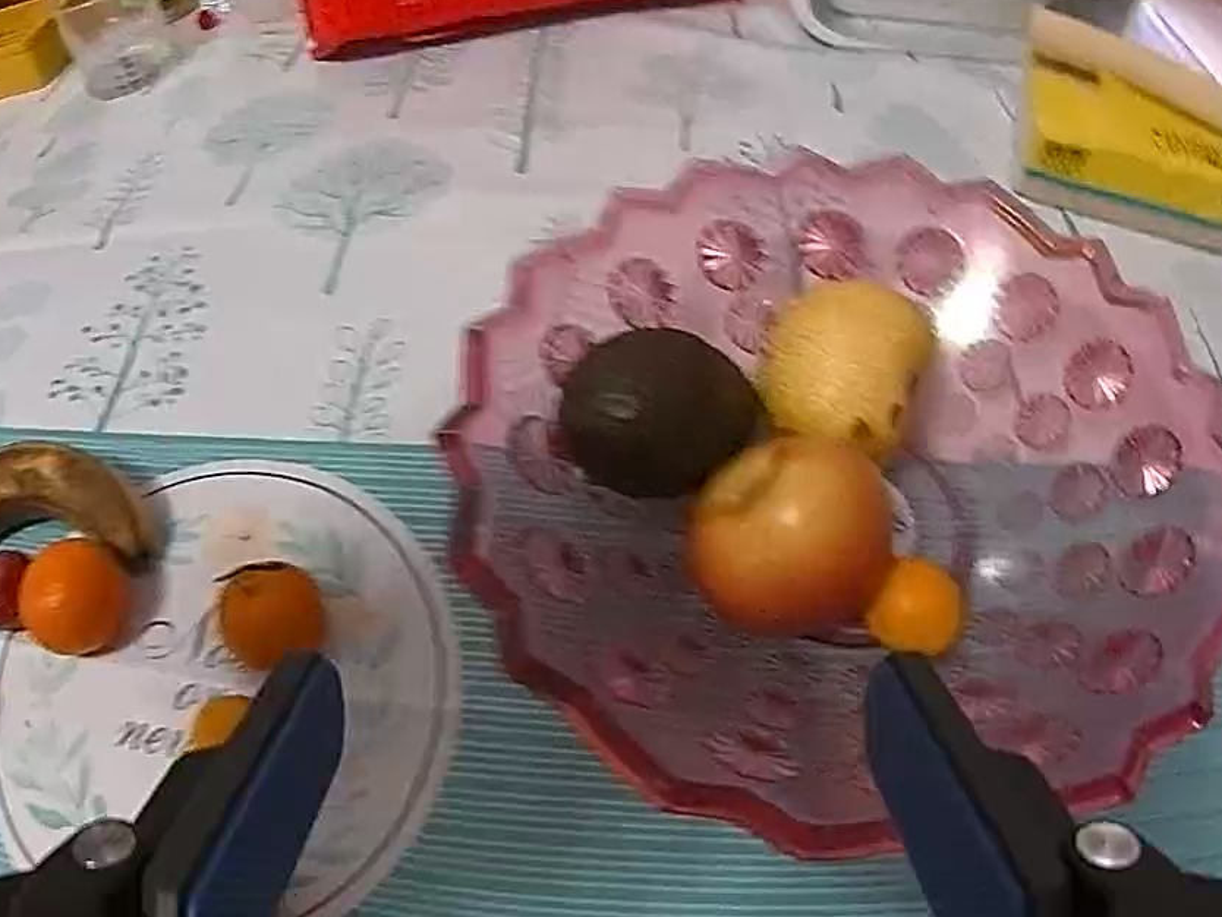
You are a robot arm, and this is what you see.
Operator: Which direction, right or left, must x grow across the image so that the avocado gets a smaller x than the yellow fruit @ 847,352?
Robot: right
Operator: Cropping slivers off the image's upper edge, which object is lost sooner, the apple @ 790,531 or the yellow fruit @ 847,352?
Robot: the yellow fruit
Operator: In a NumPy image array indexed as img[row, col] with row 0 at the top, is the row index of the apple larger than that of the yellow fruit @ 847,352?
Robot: yes
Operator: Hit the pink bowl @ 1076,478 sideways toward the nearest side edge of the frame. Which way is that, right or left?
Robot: right
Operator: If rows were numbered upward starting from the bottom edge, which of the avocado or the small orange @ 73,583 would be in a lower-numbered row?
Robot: the small orange
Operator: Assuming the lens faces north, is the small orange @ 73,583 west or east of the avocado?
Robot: west
